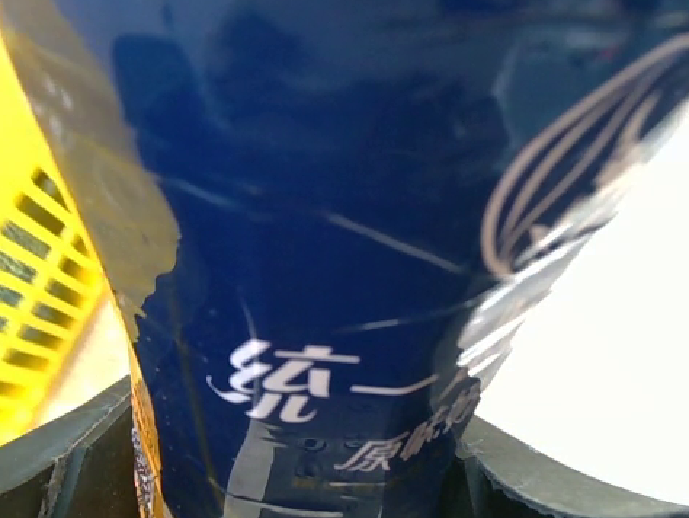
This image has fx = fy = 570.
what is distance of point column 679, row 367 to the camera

It's roughly 28.3 centimeters from the lens.

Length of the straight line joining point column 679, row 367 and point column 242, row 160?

It's about 29.7 centimeters.

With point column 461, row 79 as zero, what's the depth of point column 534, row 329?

by 25.7 centimeters

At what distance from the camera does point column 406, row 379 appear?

Close to 6.6 centimeters.

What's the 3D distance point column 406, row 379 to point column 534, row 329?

Somewhere around 25.7 centimeters.

